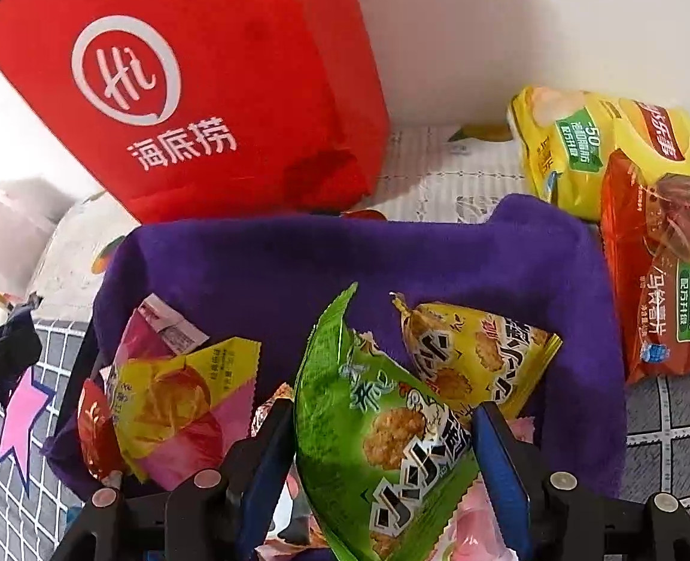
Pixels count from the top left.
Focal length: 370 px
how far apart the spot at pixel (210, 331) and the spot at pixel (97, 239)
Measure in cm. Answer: 26.1 cm
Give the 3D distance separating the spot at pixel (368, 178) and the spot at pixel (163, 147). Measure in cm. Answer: 14.3 cm
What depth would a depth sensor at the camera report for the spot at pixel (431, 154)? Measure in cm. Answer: 27.3 cm
